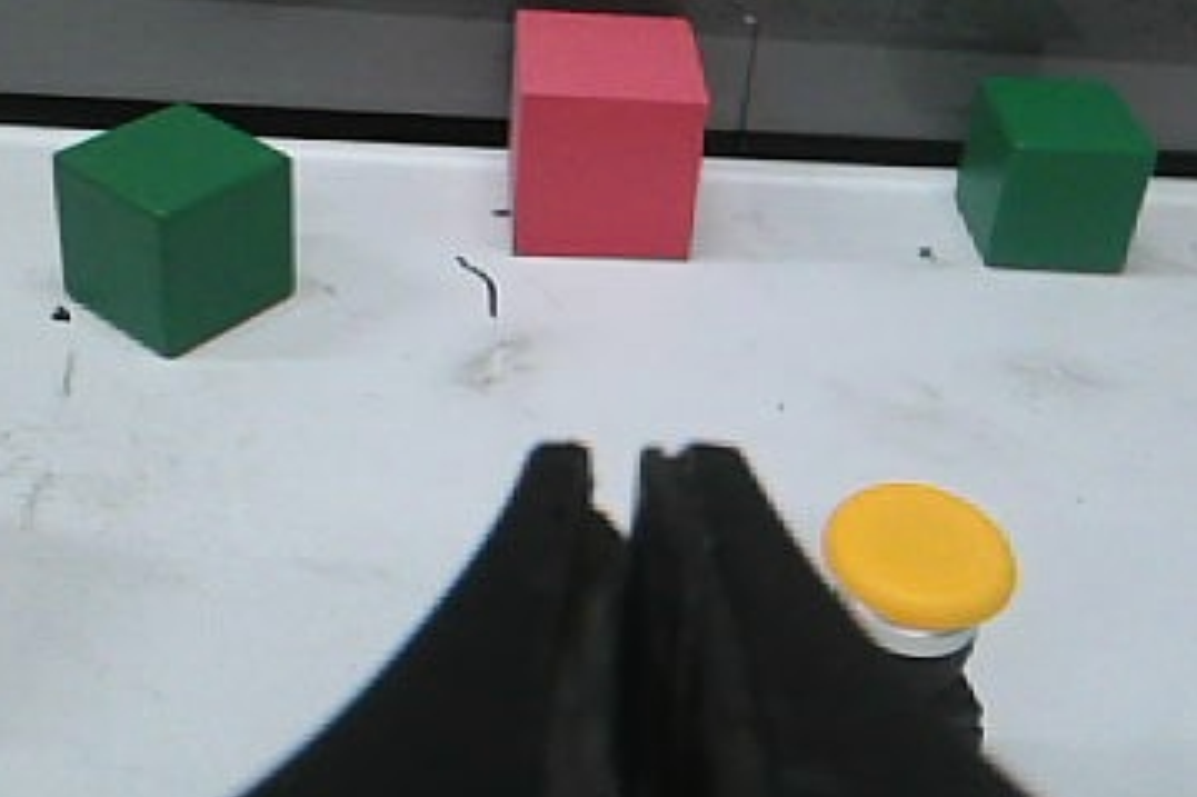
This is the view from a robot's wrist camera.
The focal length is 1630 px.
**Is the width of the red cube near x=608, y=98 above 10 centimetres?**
no

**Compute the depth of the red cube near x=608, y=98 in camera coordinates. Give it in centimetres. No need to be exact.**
The camera is 50 centimetres from the red cube near x=608, y=98.

